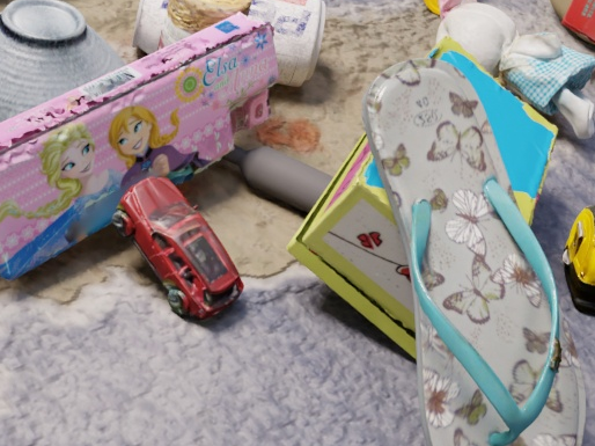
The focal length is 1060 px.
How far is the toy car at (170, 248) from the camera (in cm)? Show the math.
Edges: (134, 185), (221, 312)
Physical size ~ 9.1 cm
Size in the image = sqrt((221 - 134)**2 + (312 - 185)**2) = 154 px
Depth = focal length * physical size / size in the image = 1060 * 9.1 / 154 = 62.6 cm
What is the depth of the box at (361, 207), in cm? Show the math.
Edges: (516, 95), (342, 299)
Physical size ~ 18.1 cm
Size in the image = sqrt((516 - 342)**2 + (299 - 95)**2) = 268 px
Depth = focal length * physical size / size in the image = 1060 * 18.1 / 268 = 71.6 cm
